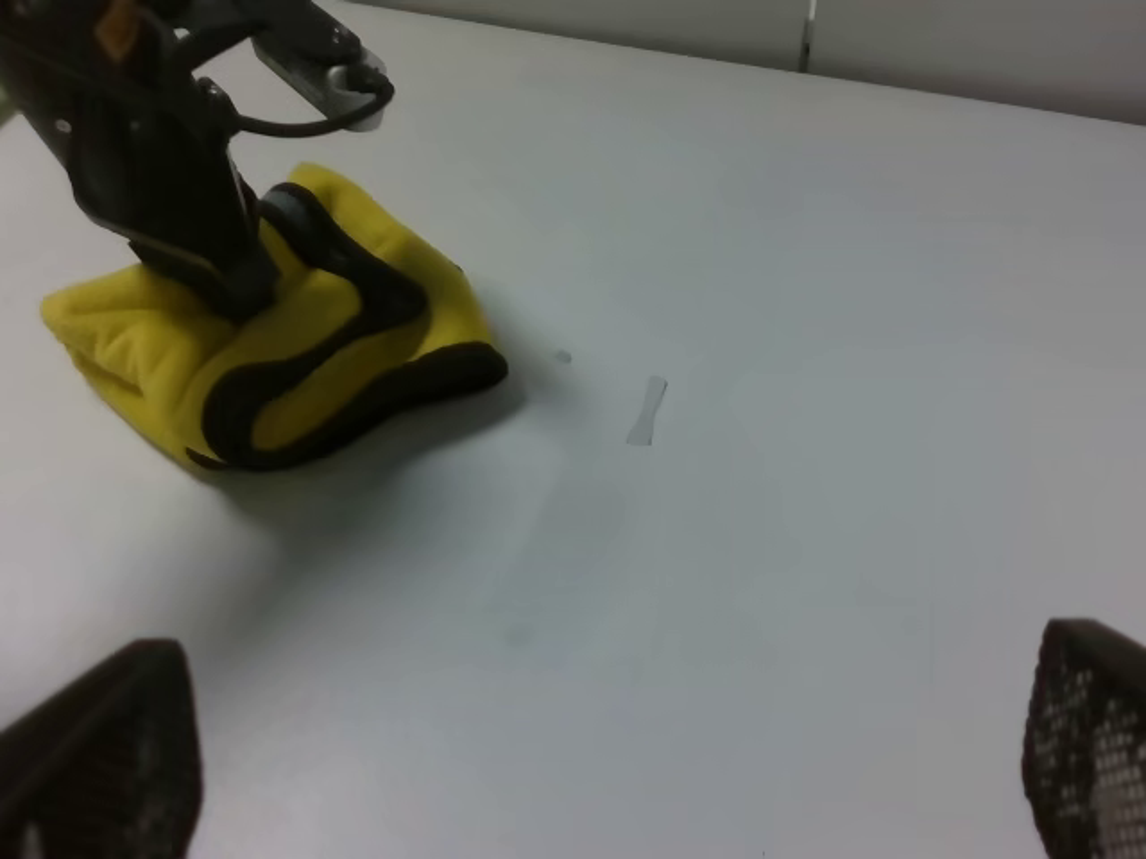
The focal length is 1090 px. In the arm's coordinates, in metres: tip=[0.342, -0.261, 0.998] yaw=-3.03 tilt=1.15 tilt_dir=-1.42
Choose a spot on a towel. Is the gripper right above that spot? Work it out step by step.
Towel: at (162, 340)
Where the gripper would land: below the image
Offset right in the image: about -0.168 m
Offset up in the image: about 0.259 m
Image right, in the arm's axes = (cos(yaw), sin(yaw)) = (cos(-3.03), sin(-3.03)) = (-0.994, -0.111)
Image up, in the arm's axes = (-sin(yaw), cos(yaw)) = (0.111, -0.994)
Move = offset right * image right + offset up * image up = -0.168 * (-0.994, -0.111) + 0.259 * (0.111, -0.994) = (0.196, -0.239) m
Target = tip + move = (0.342, -0.261) + (0.196, -0.239) = (0.538, -0.500) m
Length of the move = sqrt(0.196^2 + (-0.239)^2) = 0.309 m
Lined up (within 0.02 m)? 0.309 >= 0.02, so no
